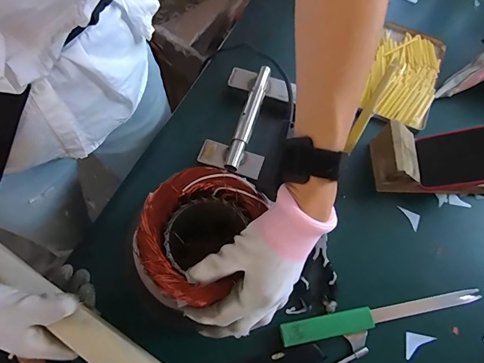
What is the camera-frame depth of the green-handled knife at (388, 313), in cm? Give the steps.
Edge pixels: (281, 336), (479, 295)
Real span across the line of sight ≈ 25.7 cm
Span in pixels = √((479 − 281)² + (336 − 295)²) = 202 px
Focal length ≈ 340 px
Distance = focal length × real span ÷ span in pixels = 340 × 25.7 ÷ 202 = 43.3 cm
